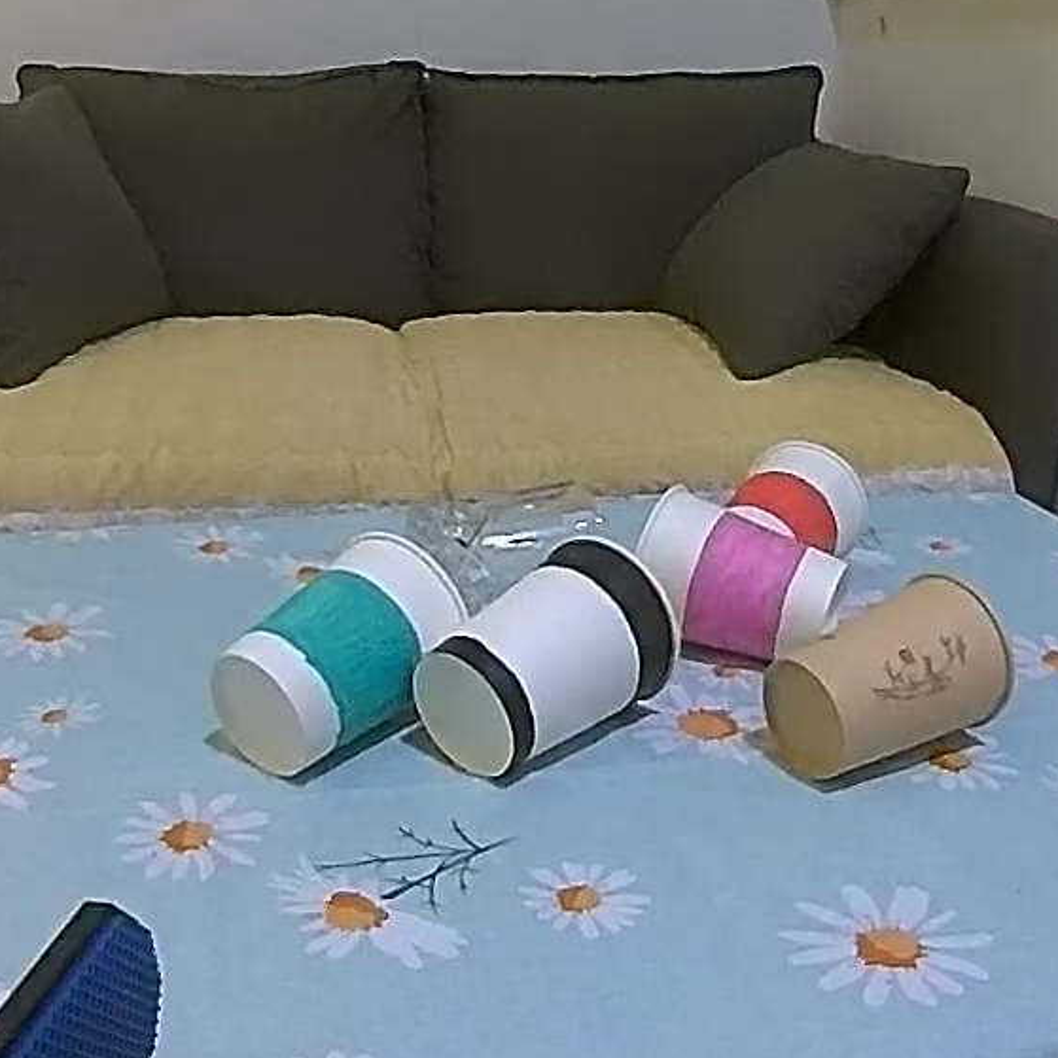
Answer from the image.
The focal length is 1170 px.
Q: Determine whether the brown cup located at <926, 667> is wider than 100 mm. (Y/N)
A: N
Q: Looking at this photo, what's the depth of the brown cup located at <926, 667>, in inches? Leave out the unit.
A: 17.7
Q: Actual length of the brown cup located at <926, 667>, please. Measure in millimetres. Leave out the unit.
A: 104
